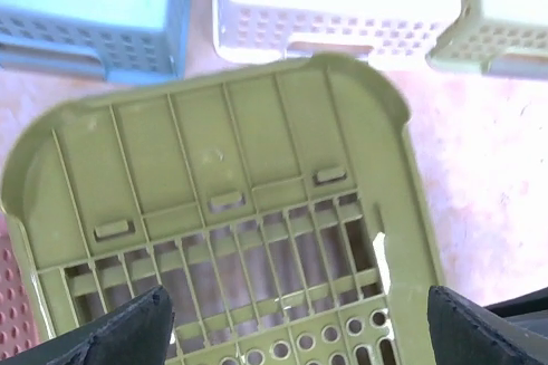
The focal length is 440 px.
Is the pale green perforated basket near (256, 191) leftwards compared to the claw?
Yes.
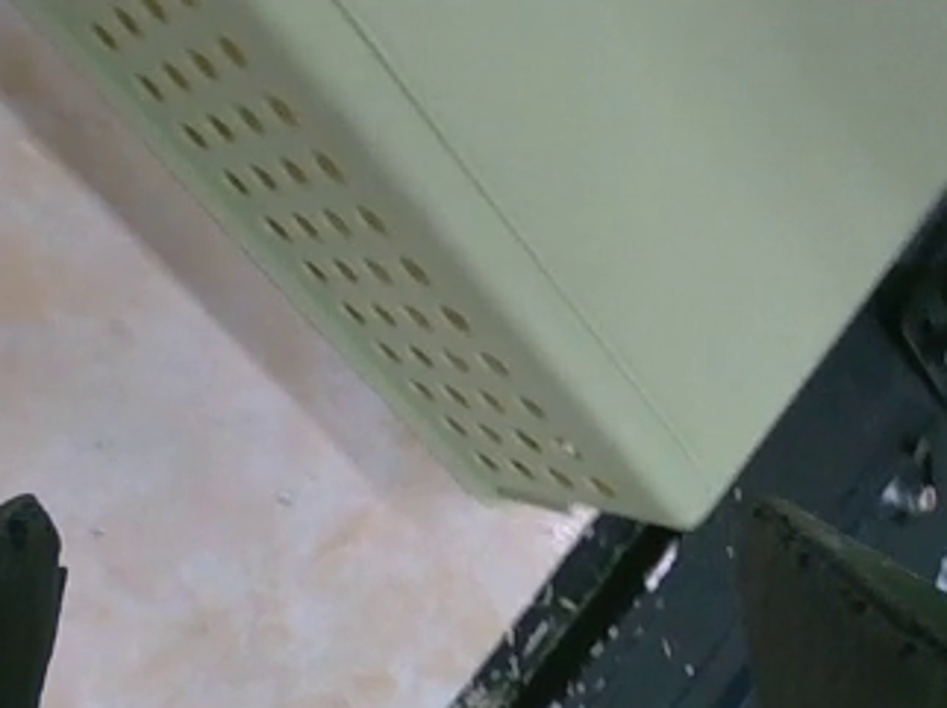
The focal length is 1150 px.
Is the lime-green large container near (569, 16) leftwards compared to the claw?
No.
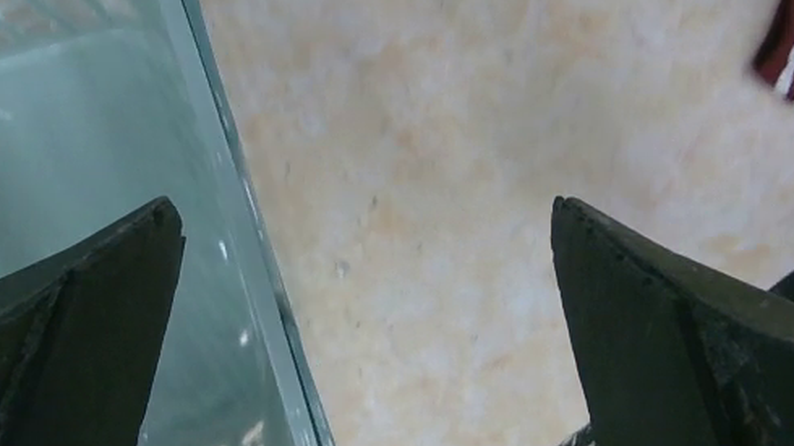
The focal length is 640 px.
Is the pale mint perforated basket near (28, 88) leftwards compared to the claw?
Yes.
